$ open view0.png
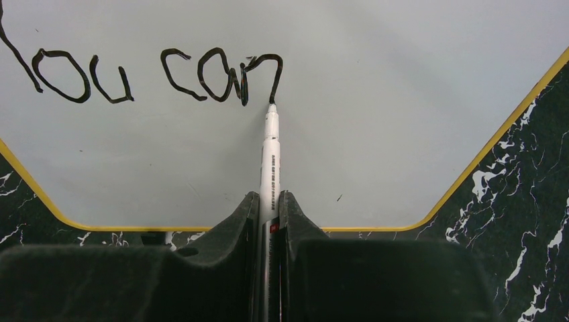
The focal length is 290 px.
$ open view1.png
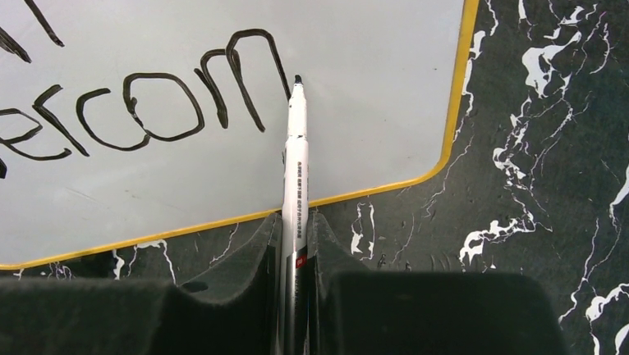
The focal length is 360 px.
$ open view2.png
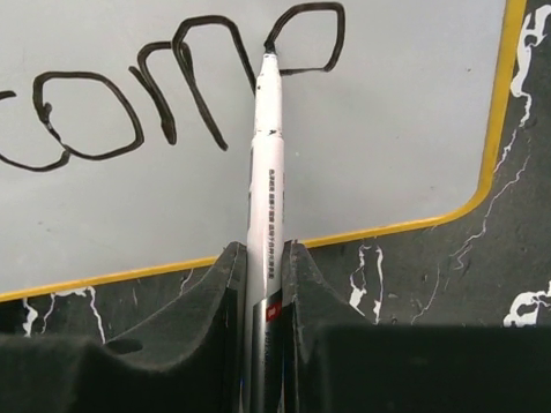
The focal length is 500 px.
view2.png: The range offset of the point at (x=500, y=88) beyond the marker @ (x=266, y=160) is 3 centimetres.
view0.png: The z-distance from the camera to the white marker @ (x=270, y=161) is 15 centimetres.
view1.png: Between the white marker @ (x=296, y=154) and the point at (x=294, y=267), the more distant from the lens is the white marker @ (x=296, y=154).
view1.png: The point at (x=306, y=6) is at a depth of 14 centimetres.
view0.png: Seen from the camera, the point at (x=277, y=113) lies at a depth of 17 centimetres.
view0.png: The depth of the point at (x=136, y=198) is 23 centimetres.
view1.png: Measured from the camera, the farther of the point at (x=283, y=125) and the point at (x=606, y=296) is the point at (x=606, y=296).
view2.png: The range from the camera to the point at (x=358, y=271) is 28 centimetres.
